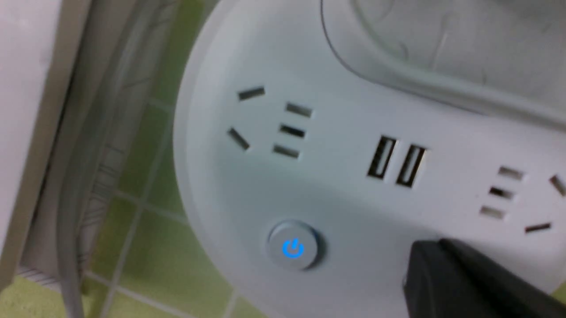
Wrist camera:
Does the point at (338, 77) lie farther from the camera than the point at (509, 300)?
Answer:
Yes.
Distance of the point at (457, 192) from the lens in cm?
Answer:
11.2
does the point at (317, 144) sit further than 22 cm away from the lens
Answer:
No.
